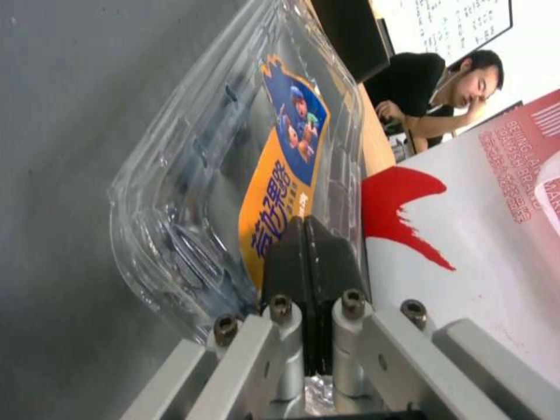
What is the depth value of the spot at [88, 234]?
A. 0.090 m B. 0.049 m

A

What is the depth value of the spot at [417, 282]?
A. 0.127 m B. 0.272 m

B

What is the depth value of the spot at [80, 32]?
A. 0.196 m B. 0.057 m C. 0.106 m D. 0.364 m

C

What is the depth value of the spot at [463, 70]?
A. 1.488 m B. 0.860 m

A

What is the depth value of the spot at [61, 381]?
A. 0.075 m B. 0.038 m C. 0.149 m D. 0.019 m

A

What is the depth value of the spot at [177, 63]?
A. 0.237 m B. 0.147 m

B

